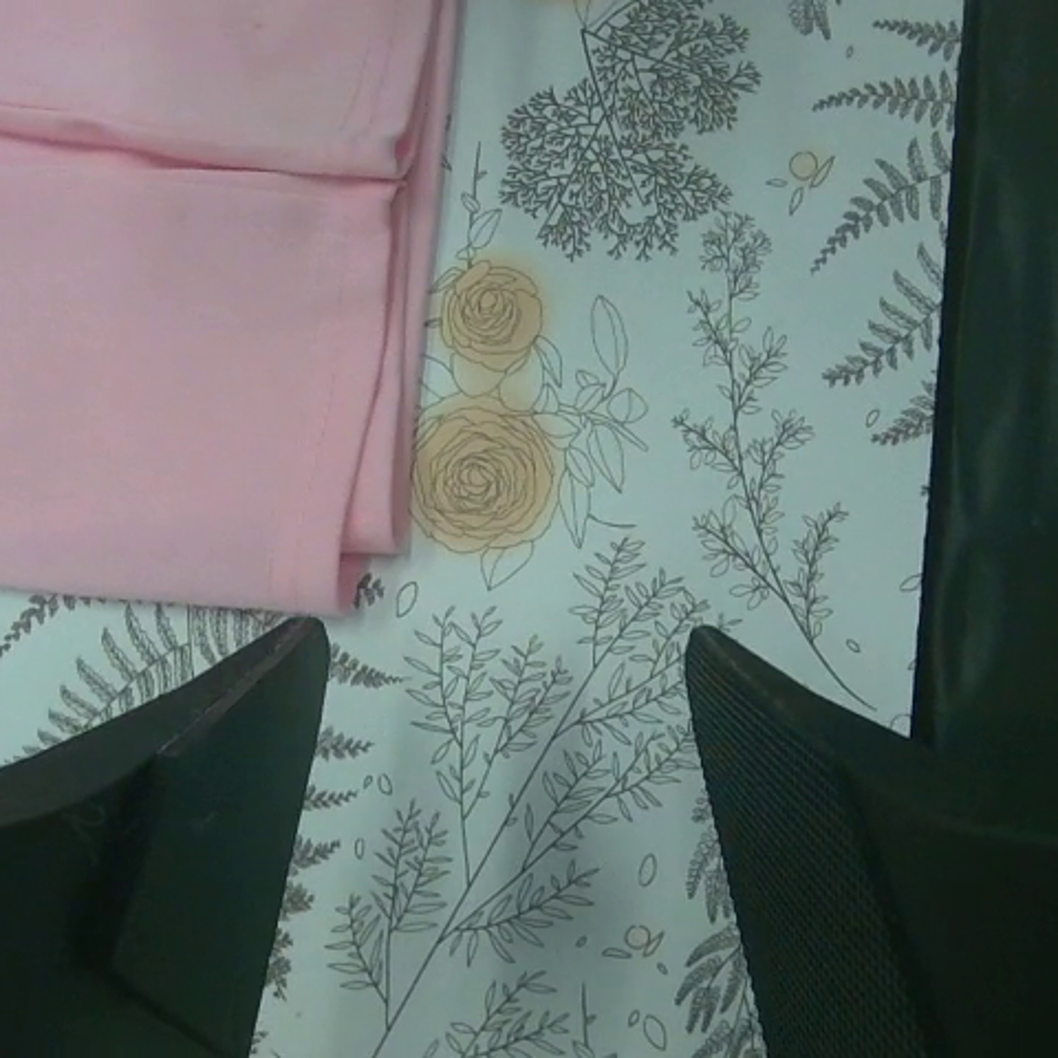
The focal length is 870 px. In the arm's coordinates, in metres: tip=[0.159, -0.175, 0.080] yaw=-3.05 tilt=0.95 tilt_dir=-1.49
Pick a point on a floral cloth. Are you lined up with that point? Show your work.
Floral cloth: pixel (673, 428)
Spot straight below the gripper: (499, 628)
Error right in the picture ≈ 0.044 m
Error up in the picture ≈ 0.050 m
Picture right, in the arm's axes = (cos(yaw), sin(yaw)) = (cos(-3.05), sin(-3.05)) = (-0.996, -0.091)
Picture up, in the arm's axes = (-sin(yaw), cos(yaw)) = (0.091, -0.996)
Move = error right × picture right + error up × picture up = 0.044 × (-0.996, -0.091) + 0.050 × (0.091, -0.996) = (-0.039, -0.054) m
Target = tip + move = (0.159, -0.175) + (-0.039, -0.054) = (0.120, -0.229) m
Distance to move = √((-0.039)² + (-0.054)²) = 0.067 m
Lined up (within 0.02 m)? 0.067 ≥ 0.02, so no
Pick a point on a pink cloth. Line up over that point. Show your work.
Pink cloth: pixel (131, 230)
Spot straight below the gripper: (499, 628)
Error right in the picture ≈ -0.095 m
Error up in the picture ≈ 0.102 m
Picture right, in the arm's axes = (cos(yaw), sin(yaw)) = (cos(-3.05), sin(-3.05)) = (-0.996, -0.091)
Picture up, in the arm's axes = (-sin(yaw), cos(yaw)) = (0.091, -0.996)
Move = error right × picture right + error up × picture up = -0.095 × (-0.996, -0.091) + 0.102 × (0.091, -0.996) = (0.104, -0.093) m
Target = tip + move = (0.159, -0.175) + (0.104, -0.093) = (0.263, -0.268) m
Distance to move = √(0.104² + (-0.093)²) = 0.140 m
Lined up before the move (within 0.02 m)? 0.140 ≥ 0.02, so no
